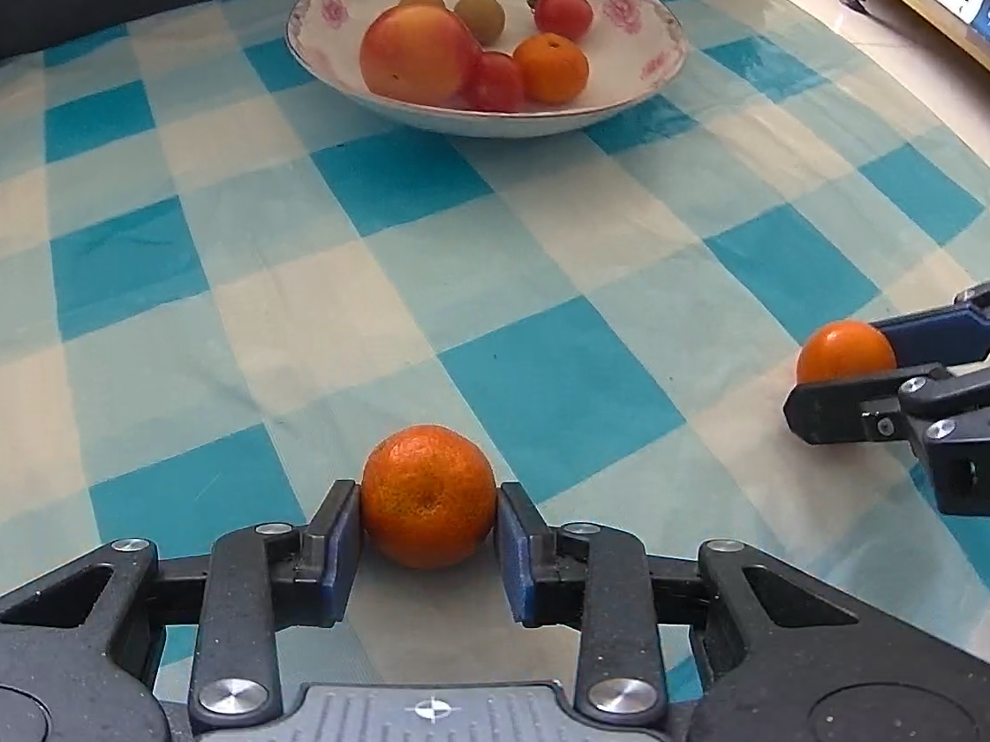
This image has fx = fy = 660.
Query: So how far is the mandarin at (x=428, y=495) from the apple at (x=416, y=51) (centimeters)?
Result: They're about 16.0 centimeters apart.
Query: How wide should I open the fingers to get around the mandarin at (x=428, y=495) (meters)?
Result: Roughly 0.029 meters.
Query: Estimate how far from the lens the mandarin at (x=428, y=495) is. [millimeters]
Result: I'd say 136 millimeters.
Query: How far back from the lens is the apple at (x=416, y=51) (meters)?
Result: About 0.218 meters.
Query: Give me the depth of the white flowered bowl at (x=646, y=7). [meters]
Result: Estimated at 0.284 meters.
